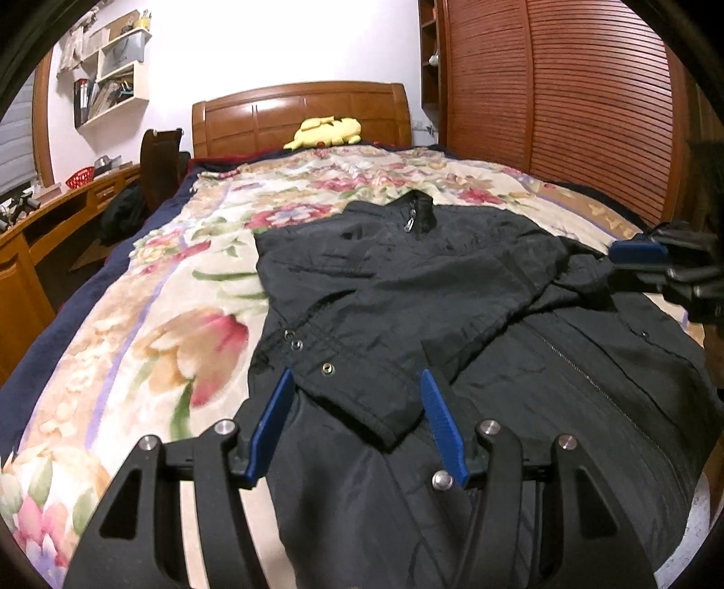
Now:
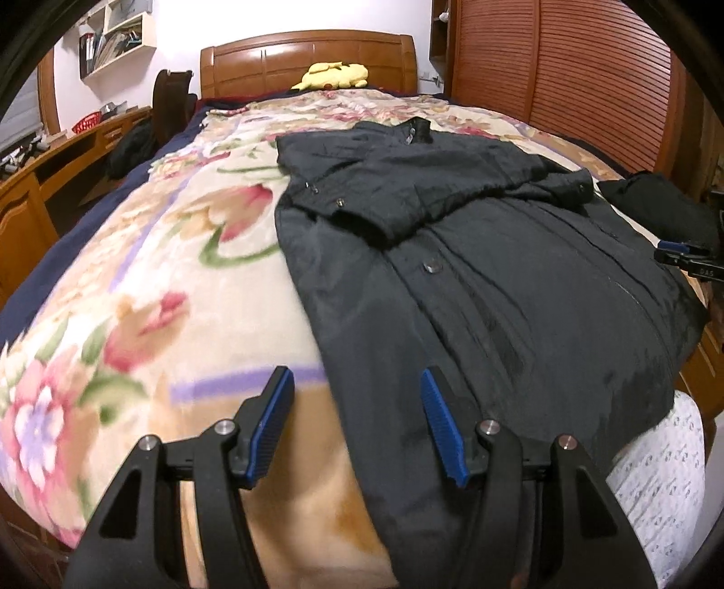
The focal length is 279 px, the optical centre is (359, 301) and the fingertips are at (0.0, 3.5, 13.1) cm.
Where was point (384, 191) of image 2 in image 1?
[383, 350]
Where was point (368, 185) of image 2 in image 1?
[362, 336]
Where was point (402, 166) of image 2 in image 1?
[404, 293]
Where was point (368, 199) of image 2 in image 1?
[362, 368]
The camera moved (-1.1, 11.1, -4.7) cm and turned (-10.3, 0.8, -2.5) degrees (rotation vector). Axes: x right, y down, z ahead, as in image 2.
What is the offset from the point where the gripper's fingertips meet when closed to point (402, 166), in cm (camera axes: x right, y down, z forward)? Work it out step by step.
Match in image 1: (404, 293)
Lens distortion: too large to triangulate
Estimated depth ≈ 30.5 cm
Right of the camera ≈ 5.2 cm
Down from the camera ≈ -16.2 cm
From the fingertips = (right, down, depth) - fingertips = (5.2, -16.2, 30.5) - (0.0, 3.5, 13.1) = (5.2, -19.7, 17.4) cm
Between the fingers? no
